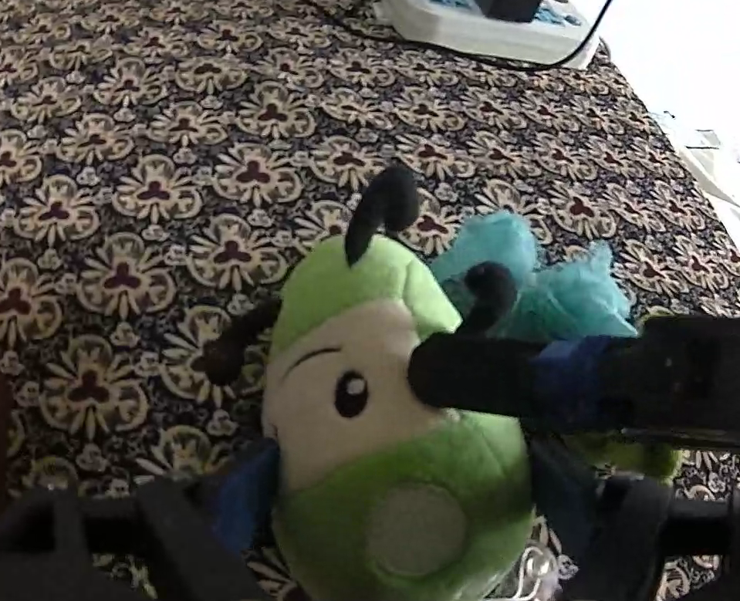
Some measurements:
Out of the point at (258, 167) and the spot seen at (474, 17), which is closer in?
point at (258, 167)
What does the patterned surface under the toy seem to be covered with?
Printed fabric
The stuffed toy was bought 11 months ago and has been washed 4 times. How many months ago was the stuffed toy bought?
11 months ago
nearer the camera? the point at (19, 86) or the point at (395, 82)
point at (19, 86)
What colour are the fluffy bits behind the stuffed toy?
The fluffy bits are turquoise.
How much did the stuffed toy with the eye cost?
The photo doesn't show what the stuffed toy cost, so I can't tell.
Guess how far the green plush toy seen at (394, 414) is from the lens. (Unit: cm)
13
